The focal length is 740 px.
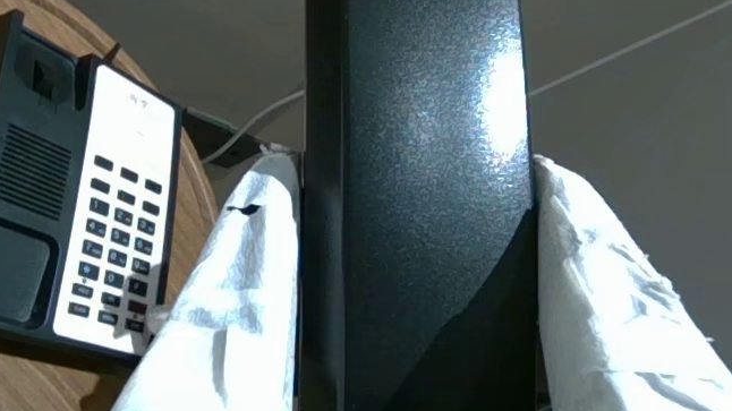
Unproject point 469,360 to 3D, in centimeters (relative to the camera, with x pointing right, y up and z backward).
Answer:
(1.4, -2.0, -9.6)

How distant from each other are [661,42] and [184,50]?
2.132ft

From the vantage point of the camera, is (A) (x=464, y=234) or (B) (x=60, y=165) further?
(B) (x=60, y=165)

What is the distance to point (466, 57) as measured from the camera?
0.107 meters

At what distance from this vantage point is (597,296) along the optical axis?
84mm

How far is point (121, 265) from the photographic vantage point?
0.487m

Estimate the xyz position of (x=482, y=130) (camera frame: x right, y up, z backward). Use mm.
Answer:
(16, 10, -105)

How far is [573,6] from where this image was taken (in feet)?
3.023

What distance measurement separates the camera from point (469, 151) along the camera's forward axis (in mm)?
103

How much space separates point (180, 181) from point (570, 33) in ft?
1.925

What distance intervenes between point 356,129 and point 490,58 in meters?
0.024

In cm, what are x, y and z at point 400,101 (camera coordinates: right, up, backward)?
(0.5, 1.4, -10.3)

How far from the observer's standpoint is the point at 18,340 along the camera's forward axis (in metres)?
0.425

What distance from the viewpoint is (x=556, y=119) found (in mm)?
1090

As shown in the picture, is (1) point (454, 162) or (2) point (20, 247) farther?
(2) point (20, 247)

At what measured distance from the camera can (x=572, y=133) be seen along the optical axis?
3.517 ft

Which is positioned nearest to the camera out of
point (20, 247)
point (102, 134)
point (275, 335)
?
point (275, 335)

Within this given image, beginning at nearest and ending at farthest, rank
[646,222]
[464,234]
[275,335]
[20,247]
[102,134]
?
[275,335], [464,234], [20,247], [102,134], [646,222]

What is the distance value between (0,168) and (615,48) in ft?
2.815

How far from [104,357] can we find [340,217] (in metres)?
0.417

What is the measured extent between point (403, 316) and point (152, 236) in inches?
17.64

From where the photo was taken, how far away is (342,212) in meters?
0.097

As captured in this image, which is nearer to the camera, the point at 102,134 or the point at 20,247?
the point at 20,247
